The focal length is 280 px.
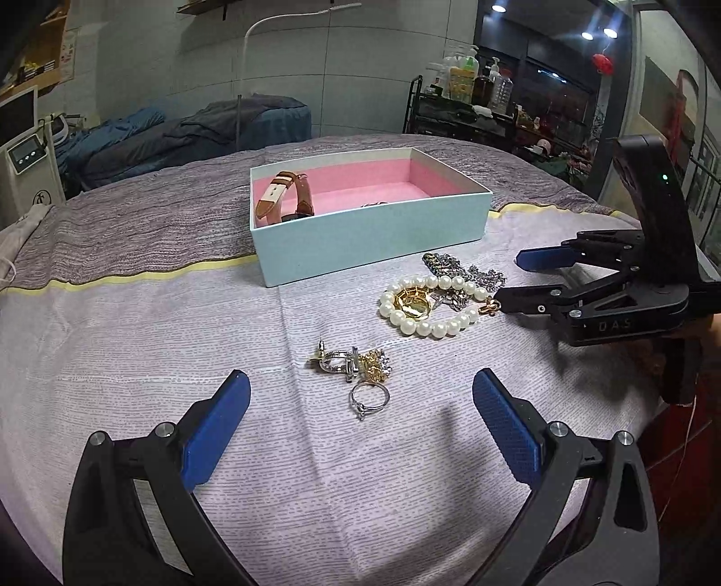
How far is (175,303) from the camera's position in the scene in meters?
0.175

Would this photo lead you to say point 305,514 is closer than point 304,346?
Yes

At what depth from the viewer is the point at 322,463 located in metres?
0.105

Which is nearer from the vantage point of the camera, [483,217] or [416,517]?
[416,517]

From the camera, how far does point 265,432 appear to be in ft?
0.377

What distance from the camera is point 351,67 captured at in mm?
1085

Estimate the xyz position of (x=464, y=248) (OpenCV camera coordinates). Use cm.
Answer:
(9.3, -3.8, 23.2)

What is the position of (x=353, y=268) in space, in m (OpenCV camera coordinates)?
(-0.005, -0.017, 0.211)

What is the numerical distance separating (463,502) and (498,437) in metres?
0.042

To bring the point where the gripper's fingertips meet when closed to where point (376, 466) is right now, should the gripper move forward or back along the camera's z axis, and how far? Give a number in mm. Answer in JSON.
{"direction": "back", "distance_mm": 25}

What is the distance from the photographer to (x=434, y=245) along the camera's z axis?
227 millimetres

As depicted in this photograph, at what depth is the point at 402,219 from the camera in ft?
0.647

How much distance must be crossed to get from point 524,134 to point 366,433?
4.586 metres

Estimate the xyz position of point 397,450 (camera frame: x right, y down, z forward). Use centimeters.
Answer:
(1.7, 7.3, 11.1)

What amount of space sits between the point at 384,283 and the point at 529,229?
0.619 ft

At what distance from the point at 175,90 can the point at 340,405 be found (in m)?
2.177

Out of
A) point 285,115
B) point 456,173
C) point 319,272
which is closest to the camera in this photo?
point 319,272

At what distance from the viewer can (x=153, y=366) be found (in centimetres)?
13.0

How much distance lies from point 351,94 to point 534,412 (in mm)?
1554

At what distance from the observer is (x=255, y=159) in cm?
43.6

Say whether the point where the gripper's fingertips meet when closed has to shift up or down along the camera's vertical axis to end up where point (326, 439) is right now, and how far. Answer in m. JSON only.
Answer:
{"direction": "down", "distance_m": 0.033}

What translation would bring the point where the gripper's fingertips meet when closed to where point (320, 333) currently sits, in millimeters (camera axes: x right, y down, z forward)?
(-23, -9, 33)

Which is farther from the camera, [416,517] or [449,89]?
[449,89]

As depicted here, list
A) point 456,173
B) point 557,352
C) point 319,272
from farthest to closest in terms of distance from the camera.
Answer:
point 456,173 → point 319,272 → point 557,352

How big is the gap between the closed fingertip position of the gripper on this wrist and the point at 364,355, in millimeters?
20

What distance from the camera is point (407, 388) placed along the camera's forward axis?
137mm

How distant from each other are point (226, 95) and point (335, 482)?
189.3 centimetres
